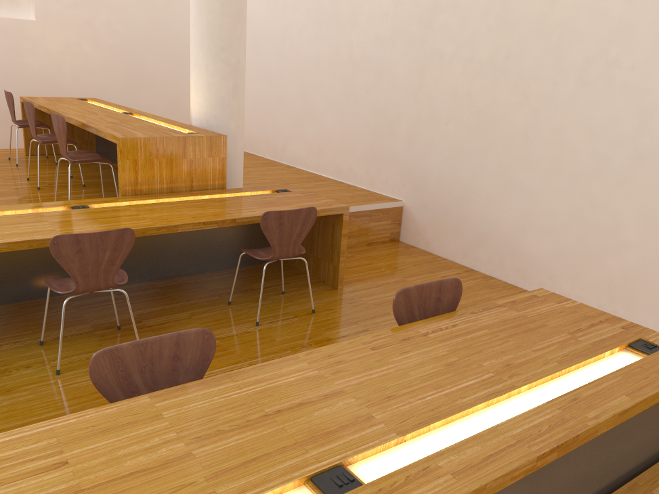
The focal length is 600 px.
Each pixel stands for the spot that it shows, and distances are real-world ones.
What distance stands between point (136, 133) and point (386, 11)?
258 centimetres

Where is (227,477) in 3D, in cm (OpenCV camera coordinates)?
(-23, 52, 136)

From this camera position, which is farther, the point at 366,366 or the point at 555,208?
the point at 555,208

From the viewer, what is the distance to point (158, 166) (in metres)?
4.01

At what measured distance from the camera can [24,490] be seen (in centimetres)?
127

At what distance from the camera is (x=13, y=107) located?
18.6 ft

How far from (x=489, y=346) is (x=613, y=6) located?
2.72 metres

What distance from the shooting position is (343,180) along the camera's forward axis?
612 cm

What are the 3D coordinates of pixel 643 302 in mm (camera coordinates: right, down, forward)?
(1976, 348, 3791)

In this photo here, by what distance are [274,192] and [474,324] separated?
7.95 ft

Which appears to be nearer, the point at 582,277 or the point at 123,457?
the point at 123,457

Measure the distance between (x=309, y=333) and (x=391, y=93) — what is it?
9.02 feet

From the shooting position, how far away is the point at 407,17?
513cm

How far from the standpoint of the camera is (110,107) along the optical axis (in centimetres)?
580

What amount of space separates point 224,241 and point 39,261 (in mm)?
1249

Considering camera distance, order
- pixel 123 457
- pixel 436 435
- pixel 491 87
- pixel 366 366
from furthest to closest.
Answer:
pixel 491 87, pixel 366 366, pixel 436 435, pixel 123 457

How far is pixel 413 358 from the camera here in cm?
198

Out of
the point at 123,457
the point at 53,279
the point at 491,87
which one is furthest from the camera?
the point at 491,87

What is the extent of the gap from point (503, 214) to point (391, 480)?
11.4ft

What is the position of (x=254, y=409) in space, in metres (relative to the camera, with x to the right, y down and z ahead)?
(-0.20, 0.44, 1.63)

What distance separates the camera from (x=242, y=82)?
4709 millimetres

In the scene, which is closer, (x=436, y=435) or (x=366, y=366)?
(x=436, y=435)

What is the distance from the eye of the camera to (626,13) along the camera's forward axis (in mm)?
3662
